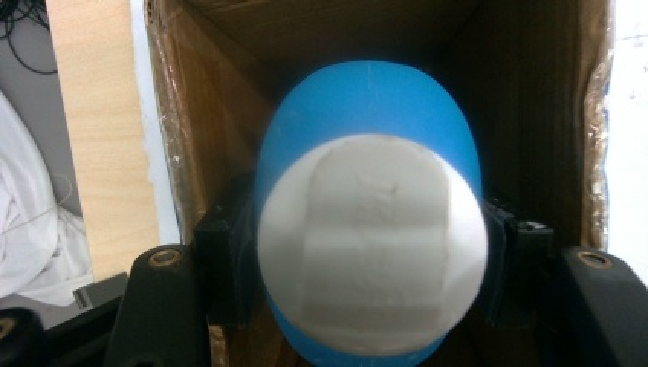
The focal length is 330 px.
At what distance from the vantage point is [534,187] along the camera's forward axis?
0.082m

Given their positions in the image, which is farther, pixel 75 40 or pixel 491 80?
pixel 75 40

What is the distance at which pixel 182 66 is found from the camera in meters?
0.087

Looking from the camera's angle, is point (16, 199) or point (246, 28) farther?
point (16, 199)

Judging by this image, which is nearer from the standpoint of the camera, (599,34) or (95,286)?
(599,34)

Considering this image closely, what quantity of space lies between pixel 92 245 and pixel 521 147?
1.136 feet

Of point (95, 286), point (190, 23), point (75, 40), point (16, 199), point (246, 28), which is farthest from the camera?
point (16, 199)

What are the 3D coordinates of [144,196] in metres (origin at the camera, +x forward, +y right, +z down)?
(0.284, -0.155, 0.011)

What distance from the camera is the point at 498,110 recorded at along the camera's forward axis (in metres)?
0.114

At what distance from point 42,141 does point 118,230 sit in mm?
1057

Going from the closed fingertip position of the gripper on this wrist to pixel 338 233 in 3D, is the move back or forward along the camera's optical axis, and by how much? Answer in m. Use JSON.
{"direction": "back", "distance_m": 0.051}

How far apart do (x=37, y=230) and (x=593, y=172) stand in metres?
1.327

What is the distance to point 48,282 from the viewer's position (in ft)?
3.391

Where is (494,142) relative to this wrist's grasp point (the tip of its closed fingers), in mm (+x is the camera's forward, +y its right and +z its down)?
(2, 50, -22)

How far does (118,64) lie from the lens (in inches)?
10.85

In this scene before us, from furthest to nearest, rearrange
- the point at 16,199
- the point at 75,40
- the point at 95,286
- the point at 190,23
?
the point at 16,199 > the point at 95,286 > the point at 75,40 > the point at 190,23

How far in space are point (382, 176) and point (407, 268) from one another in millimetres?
18

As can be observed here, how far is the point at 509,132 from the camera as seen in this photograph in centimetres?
10.8

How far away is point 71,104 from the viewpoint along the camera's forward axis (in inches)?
11.33

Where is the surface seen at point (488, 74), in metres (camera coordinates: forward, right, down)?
(0.120, 0.060, -0.040)

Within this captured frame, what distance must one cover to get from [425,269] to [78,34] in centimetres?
34.7

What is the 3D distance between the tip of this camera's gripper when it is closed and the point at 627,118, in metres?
0.219

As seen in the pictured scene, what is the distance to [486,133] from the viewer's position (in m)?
0.127

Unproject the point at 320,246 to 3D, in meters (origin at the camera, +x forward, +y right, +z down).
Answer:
(0.063, -0.001, 0.012)

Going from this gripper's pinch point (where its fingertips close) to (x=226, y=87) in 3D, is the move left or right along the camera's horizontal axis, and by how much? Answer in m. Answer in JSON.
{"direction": "left", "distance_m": 0.043}

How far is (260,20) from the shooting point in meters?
0.107

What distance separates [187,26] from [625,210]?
278 mm
